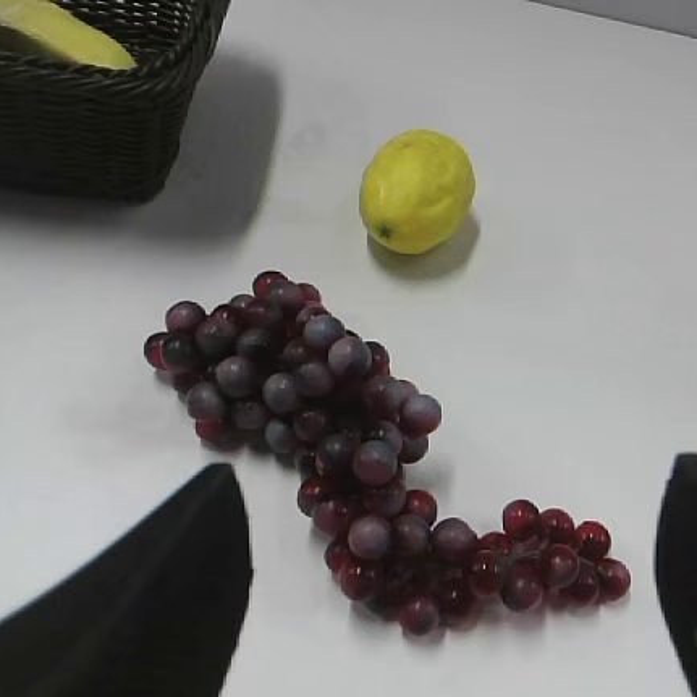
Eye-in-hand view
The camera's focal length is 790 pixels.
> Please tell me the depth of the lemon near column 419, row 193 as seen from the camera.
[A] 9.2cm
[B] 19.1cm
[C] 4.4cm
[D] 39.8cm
[D]
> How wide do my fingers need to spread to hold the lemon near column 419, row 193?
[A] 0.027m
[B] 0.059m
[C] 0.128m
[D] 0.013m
[B]
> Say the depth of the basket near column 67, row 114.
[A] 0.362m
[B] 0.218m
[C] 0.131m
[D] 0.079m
[A]
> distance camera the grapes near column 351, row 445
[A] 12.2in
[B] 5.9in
[A]
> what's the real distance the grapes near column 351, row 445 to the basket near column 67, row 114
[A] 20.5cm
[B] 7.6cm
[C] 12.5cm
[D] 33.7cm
[A]
